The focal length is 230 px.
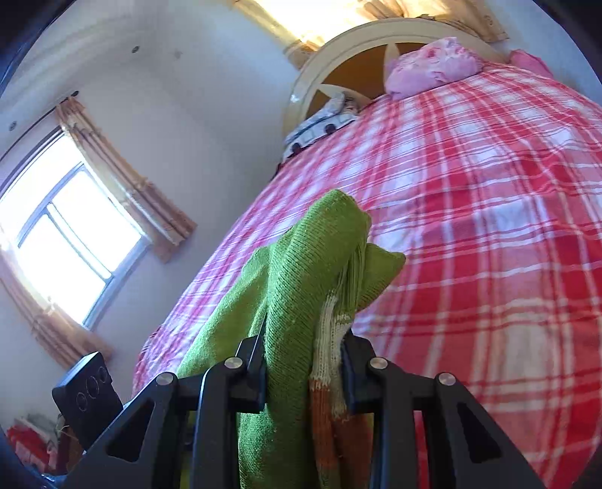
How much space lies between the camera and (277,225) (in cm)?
63.3

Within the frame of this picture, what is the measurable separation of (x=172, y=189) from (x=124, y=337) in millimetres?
1180

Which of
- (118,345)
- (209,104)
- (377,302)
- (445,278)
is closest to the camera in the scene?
(445,278)

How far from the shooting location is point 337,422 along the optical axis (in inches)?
2.78

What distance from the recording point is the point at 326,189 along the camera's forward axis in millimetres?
594

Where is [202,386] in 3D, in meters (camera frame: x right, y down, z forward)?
(-0.033, 0.042, 0.062)

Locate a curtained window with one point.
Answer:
(71, 240)

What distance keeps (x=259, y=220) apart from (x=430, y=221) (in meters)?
0.660

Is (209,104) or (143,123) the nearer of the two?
(143,123)

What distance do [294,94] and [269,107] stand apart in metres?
0.297

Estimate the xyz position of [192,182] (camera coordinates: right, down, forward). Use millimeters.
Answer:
(-932, -629, 1697)

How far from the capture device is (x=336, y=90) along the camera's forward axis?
1.274m

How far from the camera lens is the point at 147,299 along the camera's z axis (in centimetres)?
137.3

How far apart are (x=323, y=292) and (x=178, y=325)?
0.705 m

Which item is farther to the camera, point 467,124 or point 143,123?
point 143,123

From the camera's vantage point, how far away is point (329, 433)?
69 mm

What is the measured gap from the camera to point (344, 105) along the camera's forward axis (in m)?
1.202

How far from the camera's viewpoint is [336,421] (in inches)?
2.79

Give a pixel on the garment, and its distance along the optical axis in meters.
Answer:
(301, 285), 0.094 meters
